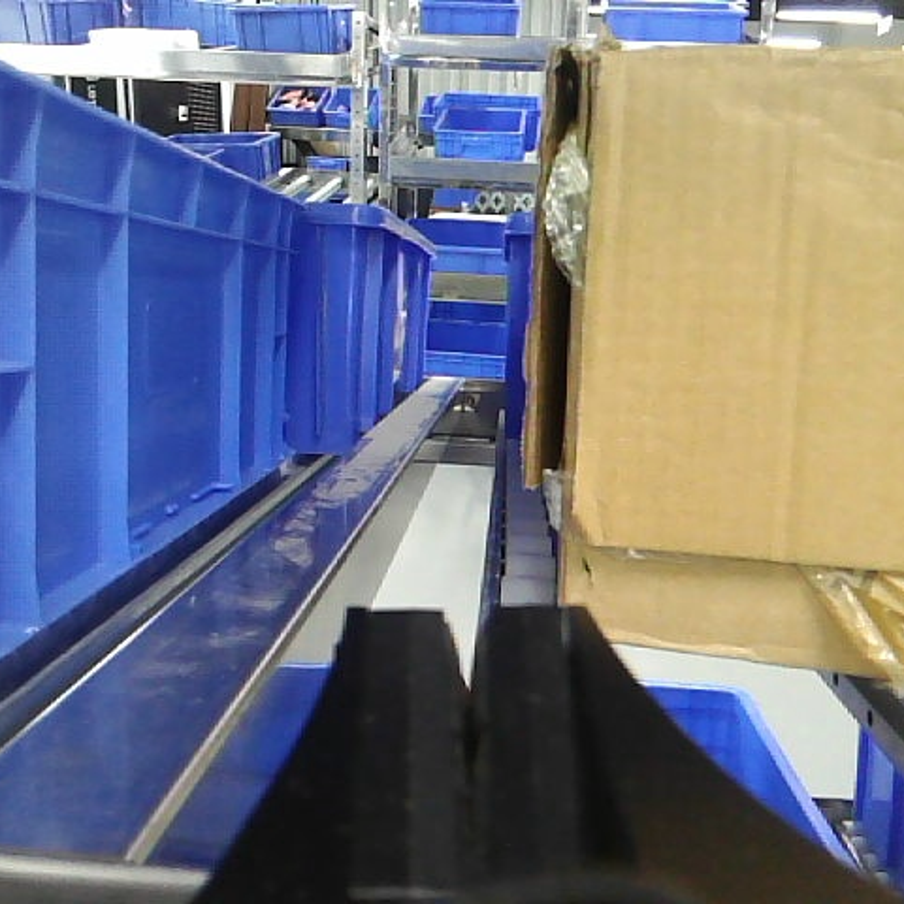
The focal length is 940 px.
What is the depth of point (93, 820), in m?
0.212
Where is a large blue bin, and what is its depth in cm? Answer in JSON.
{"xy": [349, 281], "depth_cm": 60.3}
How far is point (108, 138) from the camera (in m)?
0.300
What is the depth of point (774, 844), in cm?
7.2
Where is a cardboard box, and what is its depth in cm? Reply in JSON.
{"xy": [801, 366], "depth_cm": 28.2}
